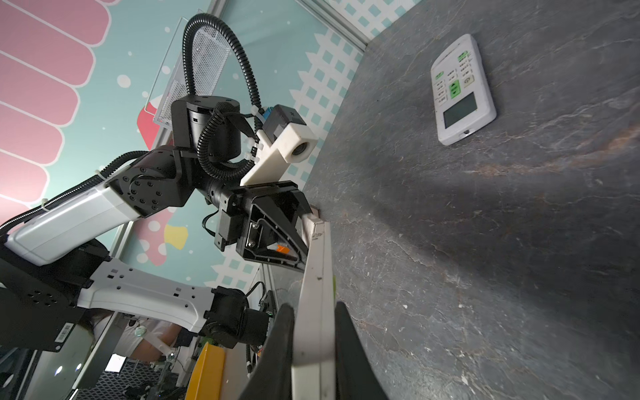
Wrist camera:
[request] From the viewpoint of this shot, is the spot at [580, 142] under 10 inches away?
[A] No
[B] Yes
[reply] [B]
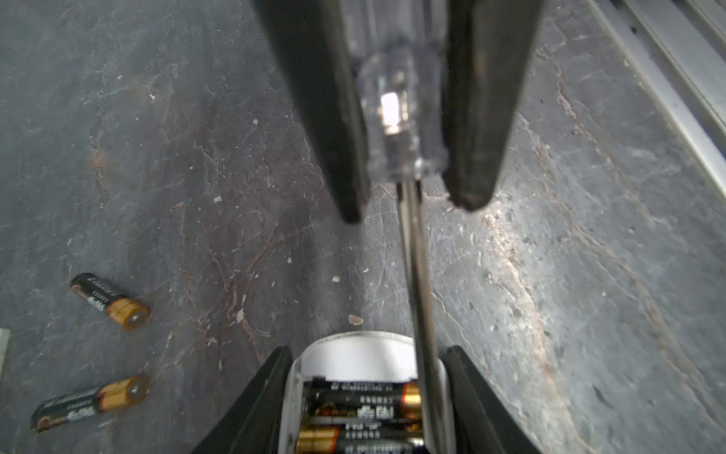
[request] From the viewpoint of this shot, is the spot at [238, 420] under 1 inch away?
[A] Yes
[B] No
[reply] [B]
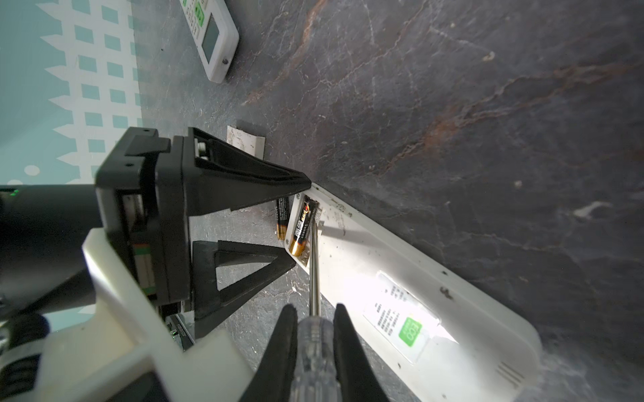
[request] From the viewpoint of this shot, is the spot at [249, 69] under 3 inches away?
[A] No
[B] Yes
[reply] [A]
